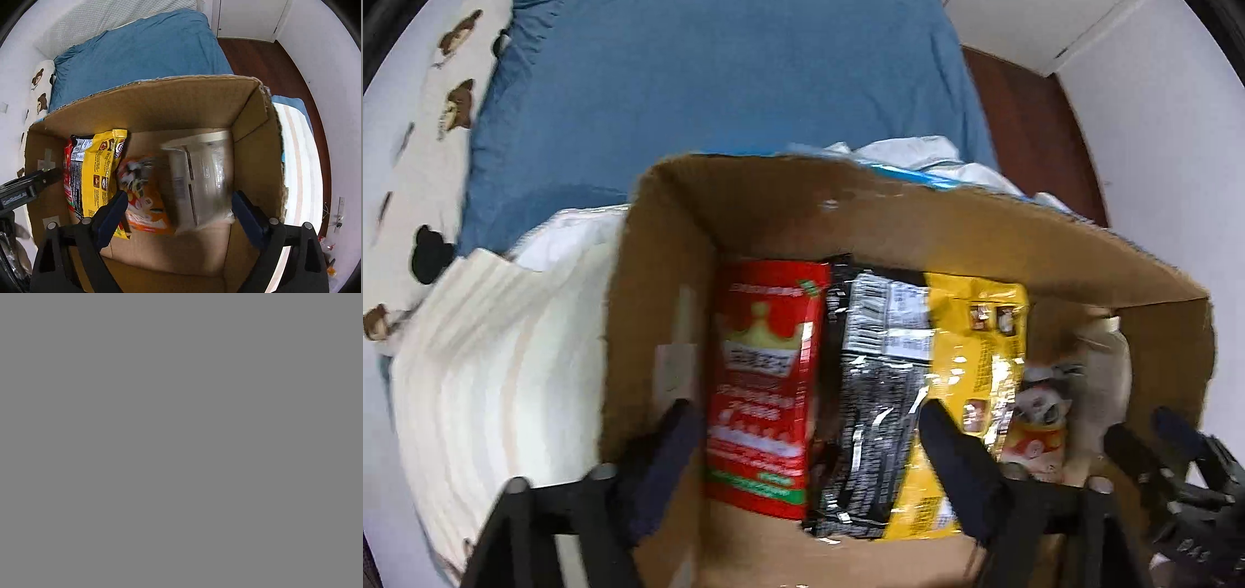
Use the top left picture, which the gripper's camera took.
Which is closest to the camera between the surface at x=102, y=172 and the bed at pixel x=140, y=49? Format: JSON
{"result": "surface at x=102, y=172"}

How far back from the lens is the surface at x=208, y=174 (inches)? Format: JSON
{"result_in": 6.5}

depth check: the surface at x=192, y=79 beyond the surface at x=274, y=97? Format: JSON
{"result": false}

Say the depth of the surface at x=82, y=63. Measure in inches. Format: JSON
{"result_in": 30.6}

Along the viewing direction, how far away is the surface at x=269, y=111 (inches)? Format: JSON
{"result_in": 3.5}

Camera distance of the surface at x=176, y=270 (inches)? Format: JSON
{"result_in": 7.2}

